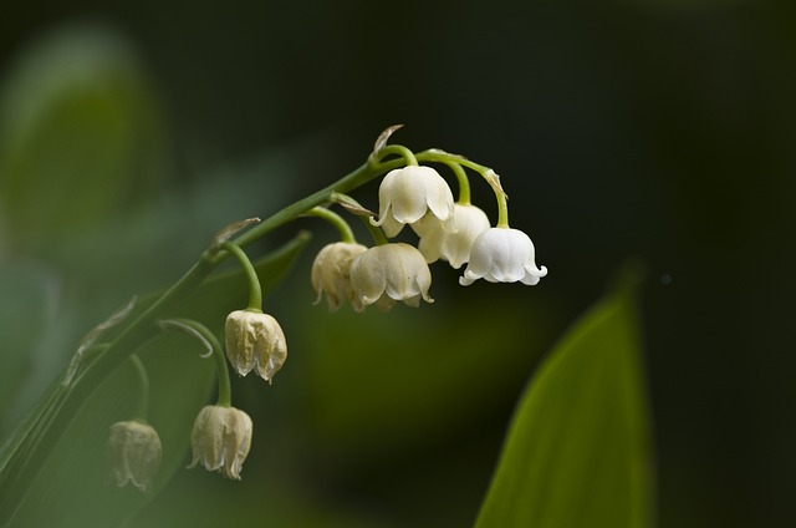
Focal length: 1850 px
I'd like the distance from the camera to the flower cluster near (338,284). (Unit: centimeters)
19.7 centimeters

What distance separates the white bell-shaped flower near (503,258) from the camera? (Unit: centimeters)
19.2 centimeters

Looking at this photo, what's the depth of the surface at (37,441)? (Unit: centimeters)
17.9 centimeters

